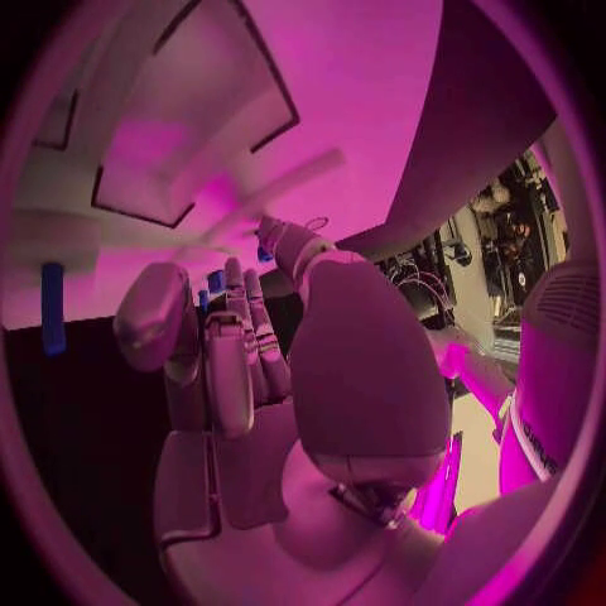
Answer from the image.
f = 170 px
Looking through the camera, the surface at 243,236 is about thirteen centimetres away.
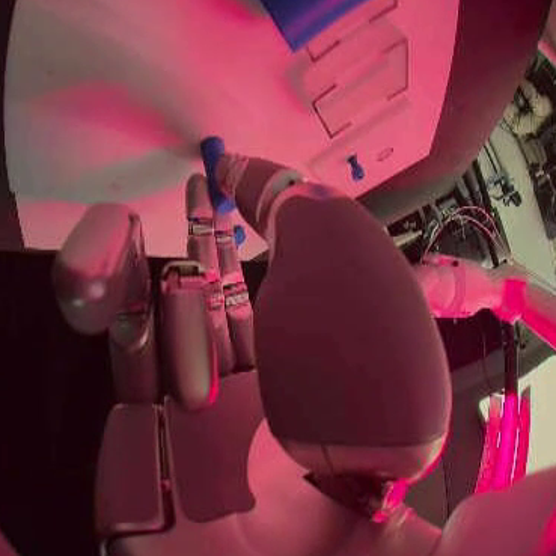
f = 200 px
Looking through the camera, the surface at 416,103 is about fourteen centimetres away.
